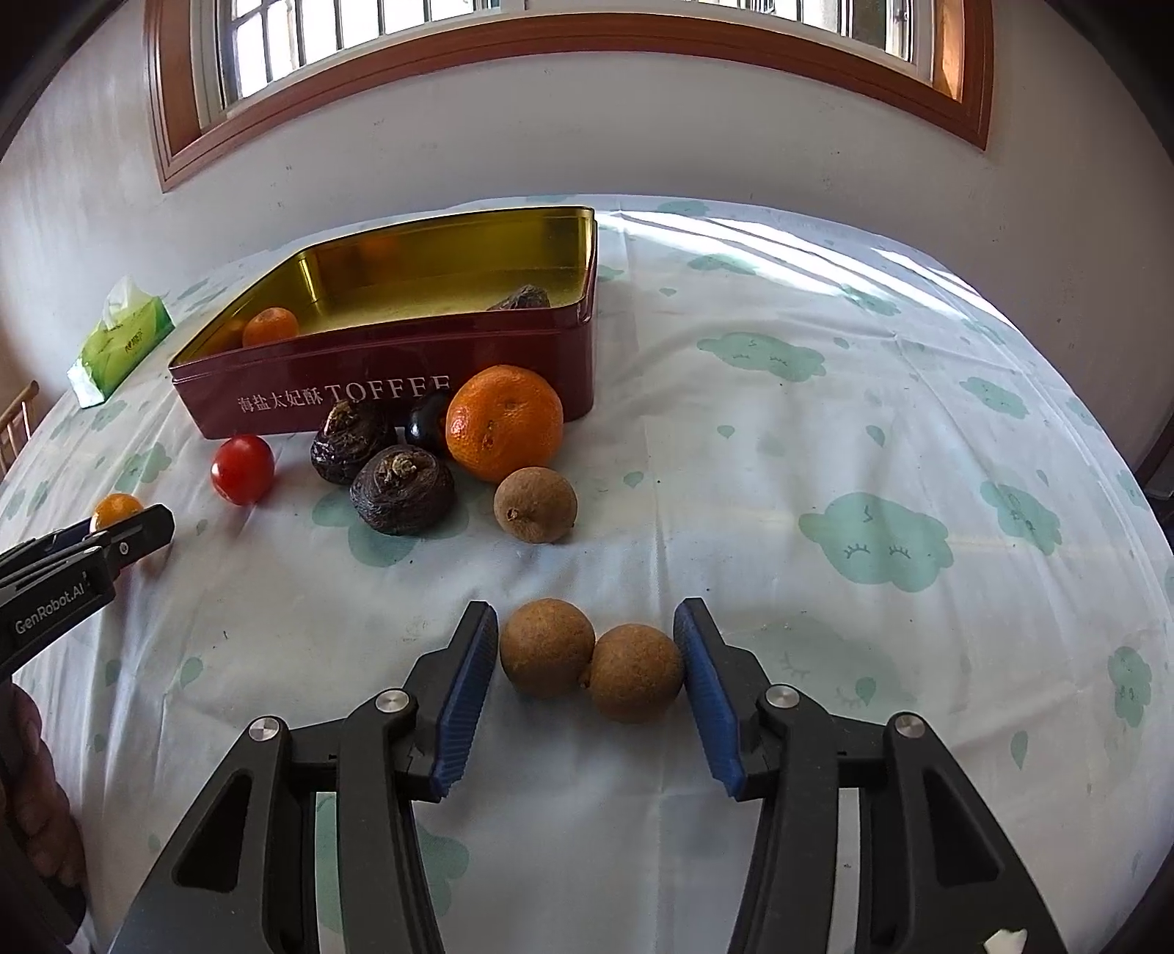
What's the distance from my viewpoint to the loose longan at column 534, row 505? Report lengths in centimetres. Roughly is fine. That's 13 centimetres.
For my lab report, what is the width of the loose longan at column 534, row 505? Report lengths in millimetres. Around 25 millimetres across.
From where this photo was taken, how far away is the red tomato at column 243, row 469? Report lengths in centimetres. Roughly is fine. 15 centimetres, roughly.
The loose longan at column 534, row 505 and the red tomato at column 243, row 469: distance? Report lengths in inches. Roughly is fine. About 5 inches.
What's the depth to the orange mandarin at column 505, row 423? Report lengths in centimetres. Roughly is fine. I'd say 14 centimetres.
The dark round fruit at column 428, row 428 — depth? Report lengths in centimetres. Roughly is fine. Around 16 centimetres.
